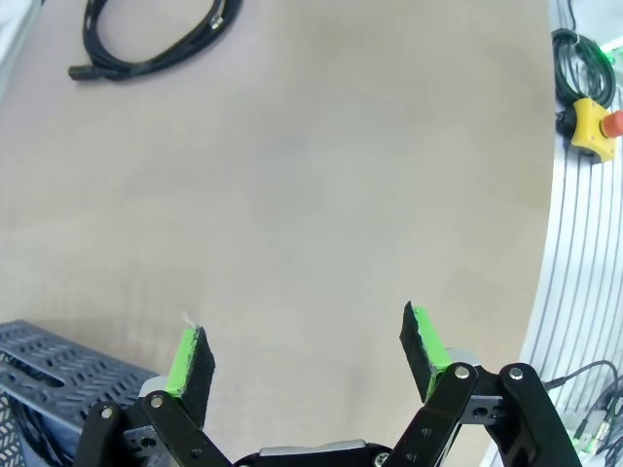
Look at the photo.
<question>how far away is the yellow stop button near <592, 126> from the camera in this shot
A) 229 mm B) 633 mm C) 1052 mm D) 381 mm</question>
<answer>D)</answer>
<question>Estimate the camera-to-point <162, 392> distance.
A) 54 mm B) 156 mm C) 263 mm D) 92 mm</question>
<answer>D)</answer>
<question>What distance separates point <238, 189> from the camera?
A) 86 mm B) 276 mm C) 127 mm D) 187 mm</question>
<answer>B)</answer>
